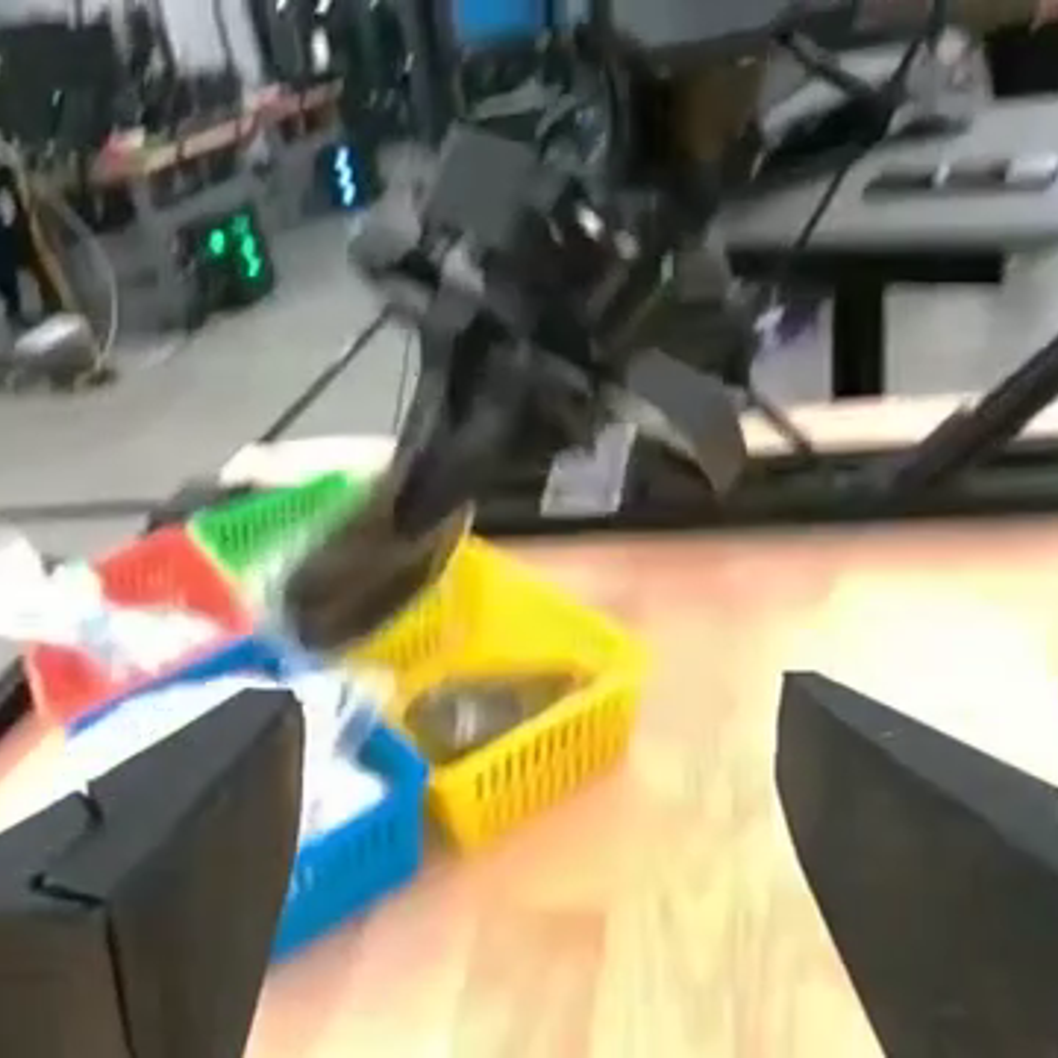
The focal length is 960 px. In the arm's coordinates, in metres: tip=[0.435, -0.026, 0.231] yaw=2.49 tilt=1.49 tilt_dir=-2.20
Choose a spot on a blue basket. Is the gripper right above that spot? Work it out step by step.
Blue basket: pixel (360, 862)
Where the gripper would land: below the picture
Error right in the picture ~ -0.080 m
Error up in the picture ~ 0.189 m
Picture right, in the arm's axes = (cos(yaw), sin(yaw)) = (cos(2.49), sin(2.49)) = (-0.795, 0.606)
Picture up, in the arm's axes = (-sin(yaw), cos(yaw)) = (-0.606, -0.795)
Move = error right * picture right + error up * picture up = -0.080 * (-0.795, 0.606) + 0.189 * (-0.606, -0.795) = (-0.051, -0.199) m
New position = tip + move = (0.435, -0.026) + (-0.051, -0.199) = (0.384, -0.225) m
Length of the move = sqrt((-0.051)**2 + (-0.199)**2) = 0.205 m
Lined up (within 0.02 m)? 0.205 >= 0.02, so no
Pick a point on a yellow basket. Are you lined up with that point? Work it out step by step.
Yellow basket: pixel (495, 621)
Where the gripper would land: below the picture
Error right in the picture ~ -0.020 m
Error up in the picture ~ 0.346 m
Picture right, in the arm's axes = (cos(yaw), sin(yaw)) = (cos(2.49), sin(2.49)) = (-0.795, 0.606)
Picture up, in the arm's axes = (-sin(yaw), cos(yaw)) = (-0.606, -0.795)
Move = error right * picture right + error up * picture up = -0.020 * (-0.795, 0.606) + 0.346 * (-0.606, -0.795) = (-0.194, -0.287) m
New position = tip + move = (0.435, -0.026) + (-0.194, -0.287) = (0.241, -0.313) m
Length of the move = sqrt((-0.194)**2 + (-0.287)**2) = 0.346 m
Lined up (within 0.02 m)? 0.346 >= 0.02, so no
